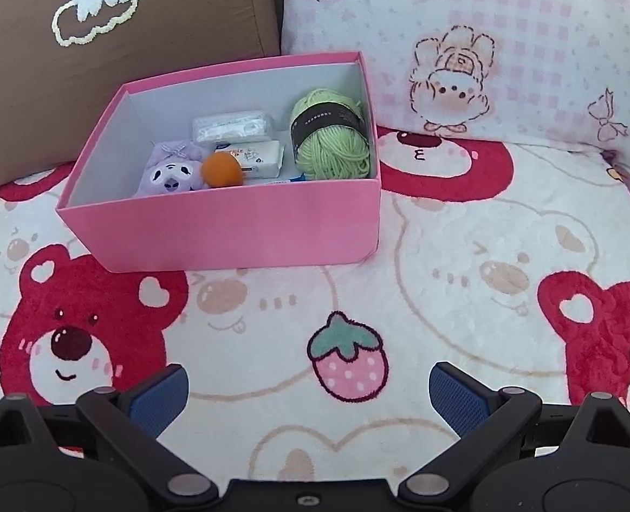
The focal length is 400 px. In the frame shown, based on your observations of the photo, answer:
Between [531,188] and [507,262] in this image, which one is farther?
[531,188]

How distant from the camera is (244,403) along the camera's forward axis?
30.8 centimetres

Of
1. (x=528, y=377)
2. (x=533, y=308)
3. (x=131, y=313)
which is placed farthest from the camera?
(x=131, y=313)

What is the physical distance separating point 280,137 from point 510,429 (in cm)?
45.6

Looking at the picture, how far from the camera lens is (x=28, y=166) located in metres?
0.496

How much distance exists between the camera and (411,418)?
0.935 ft

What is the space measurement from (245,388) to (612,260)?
0.383m

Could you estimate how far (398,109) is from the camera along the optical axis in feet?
1.462

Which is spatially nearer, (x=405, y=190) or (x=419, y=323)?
(x=419, y=323)

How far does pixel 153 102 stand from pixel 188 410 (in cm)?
35.7

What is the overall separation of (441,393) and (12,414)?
0.119 meters

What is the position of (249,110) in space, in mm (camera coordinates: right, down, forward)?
(-78, -176, 461)

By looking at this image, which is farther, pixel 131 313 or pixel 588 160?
pixel 588 160

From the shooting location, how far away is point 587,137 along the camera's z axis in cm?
41.9

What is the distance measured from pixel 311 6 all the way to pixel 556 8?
0.897 ft

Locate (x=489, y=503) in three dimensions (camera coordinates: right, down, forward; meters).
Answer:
(0.026, 0.037, 0.048)

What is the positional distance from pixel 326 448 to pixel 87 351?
246mm

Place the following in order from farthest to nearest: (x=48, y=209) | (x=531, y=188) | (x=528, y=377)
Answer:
(x=48, y=209), (x=531, y=188), (x=528, y=377)

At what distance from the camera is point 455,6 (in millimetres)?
350

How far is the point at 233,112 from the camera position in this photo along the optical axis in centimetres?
46.2

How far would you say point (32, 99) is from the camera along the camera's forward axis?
1.398 feet

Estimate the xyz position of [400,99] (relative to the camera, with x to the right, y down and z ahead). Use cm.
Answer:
(9.9, -18.1, 43.6)

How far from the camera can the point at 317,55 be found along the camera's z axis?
1.310 feet
